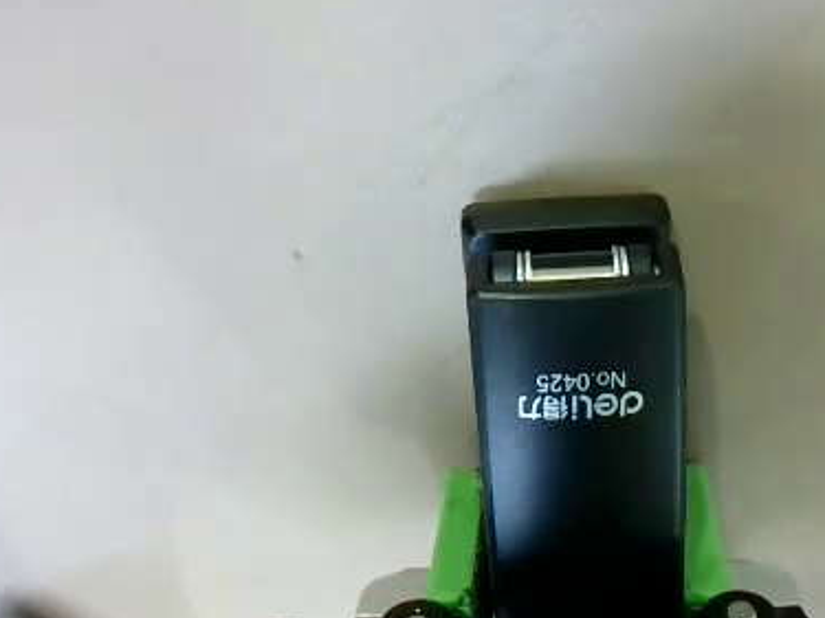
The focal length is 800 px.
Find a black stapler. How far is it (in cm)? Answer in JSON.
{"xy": [577, 484], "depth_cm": 10.5}
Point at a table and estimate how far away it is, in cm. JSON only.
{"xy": [161, 42], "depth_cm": 12.5}
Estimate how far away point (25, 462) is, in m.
0.180
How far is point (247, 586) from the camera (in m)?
0.185
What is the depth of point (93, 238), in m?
0.145
